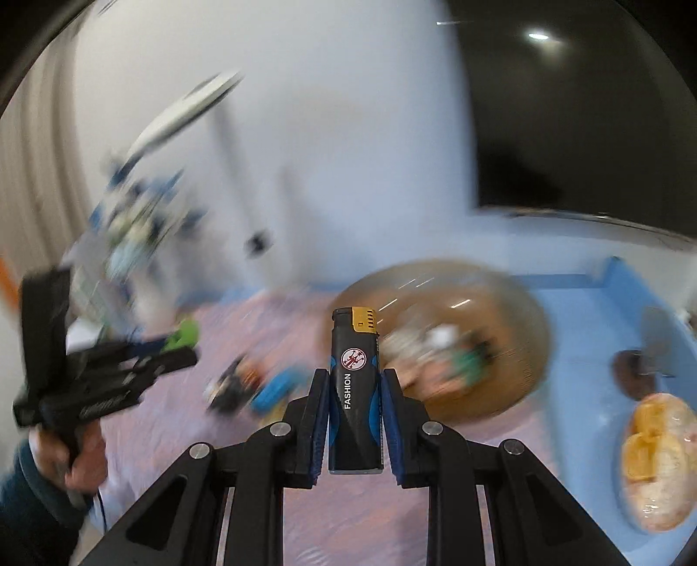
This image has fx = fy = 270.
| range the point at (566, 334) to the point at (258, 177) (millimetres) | 594 |
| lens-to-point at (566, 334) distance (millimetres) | 313 |
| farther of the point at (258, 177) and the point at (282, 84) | point at (258, 177) |
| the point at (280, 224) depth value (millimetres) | 499 |
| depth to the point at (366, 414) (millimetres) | 104 |
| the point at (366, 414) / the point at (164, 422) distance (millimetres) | 369 |
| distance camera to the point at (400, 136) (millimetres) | 366 |
